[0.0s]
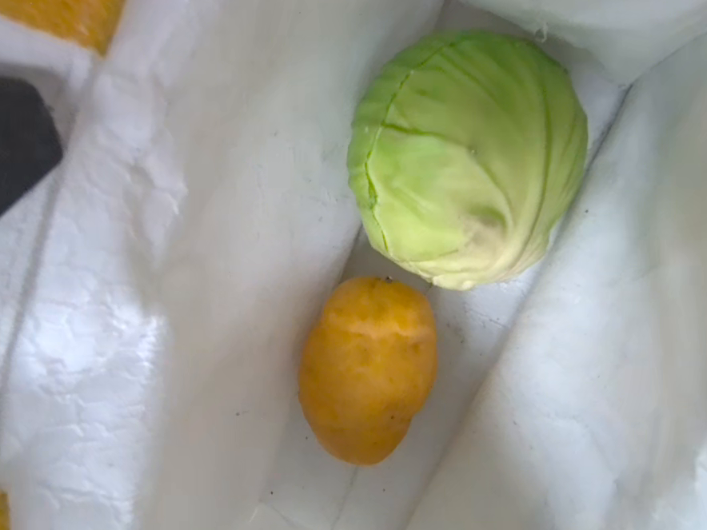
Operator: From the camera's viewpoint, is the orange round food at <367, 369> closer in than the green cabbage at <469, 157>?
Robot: no
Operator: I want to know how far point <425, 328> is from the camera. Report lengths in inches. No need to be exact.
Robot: roughly 10 inches
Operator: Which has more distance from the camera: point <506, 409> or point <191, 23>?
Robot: point <506, 409>
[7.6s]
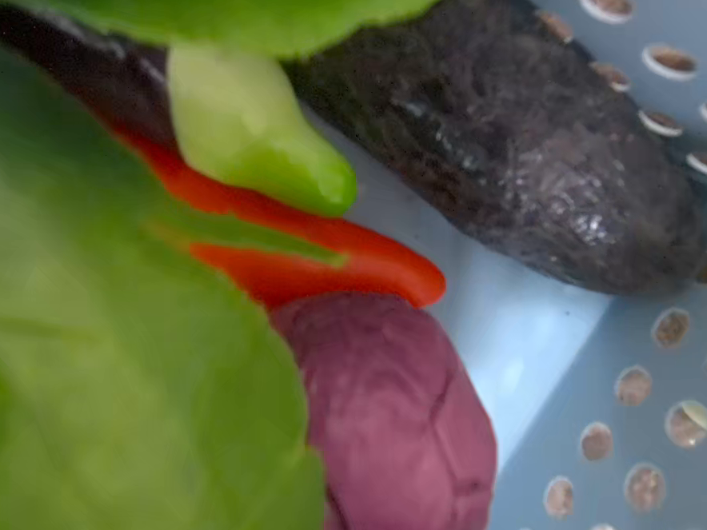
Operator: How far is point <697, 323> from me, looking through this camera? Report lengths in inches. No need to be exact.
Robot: roughly 5 inches
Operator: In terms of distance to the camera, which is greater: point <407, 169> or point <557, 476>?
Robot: point <557, 476>
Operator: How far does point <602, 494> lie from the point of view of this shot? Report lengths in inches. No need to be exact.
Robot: roughly 5 inches
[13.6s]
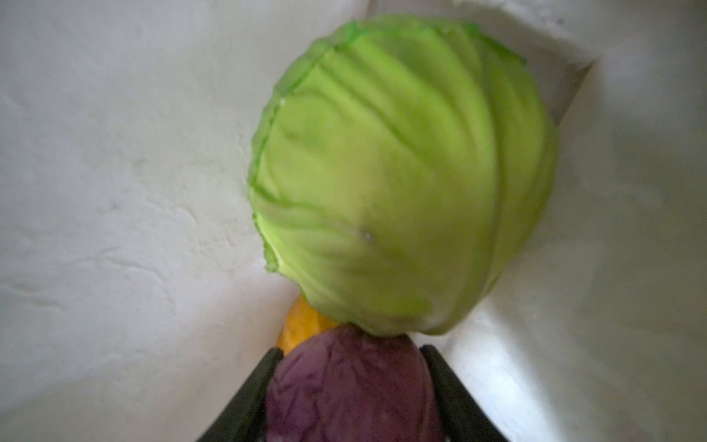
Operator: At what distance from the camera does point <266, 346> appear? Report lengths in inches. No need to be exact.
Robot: roughly 7 inches
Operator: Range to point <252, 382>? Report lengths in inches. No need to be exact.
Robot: roughly 3 inches
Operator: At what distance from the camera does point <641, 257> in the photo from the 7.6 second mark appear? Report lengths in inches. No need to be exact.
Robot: roughly 4 inches
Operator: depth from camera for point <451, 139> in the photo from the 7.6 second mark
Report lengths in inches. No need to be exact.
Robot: roughly 4 inches
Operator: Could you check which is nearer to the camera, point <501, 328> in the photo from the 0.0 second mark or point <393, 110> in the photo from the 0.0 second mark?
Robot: point <393, 110> in the photo from the 0.0 second mark
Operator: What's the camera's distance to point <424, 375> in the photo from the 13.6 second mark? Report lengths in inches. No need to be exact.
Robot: roughly 3 inches
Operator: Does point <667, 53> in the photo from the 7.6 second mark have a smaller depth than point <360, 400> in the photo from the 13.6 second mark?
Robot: no
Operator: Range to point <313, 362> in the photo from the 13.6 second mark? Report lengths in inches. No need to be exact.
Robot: roughly 3 inches
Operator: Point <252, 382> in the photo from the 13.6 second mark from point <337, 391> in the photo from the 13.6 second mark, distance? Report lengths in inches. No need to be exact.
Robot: roughly 1 inch
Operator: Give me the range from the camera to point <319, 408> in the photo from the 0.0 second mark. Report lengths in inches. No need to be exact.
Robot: roughly 10 inches
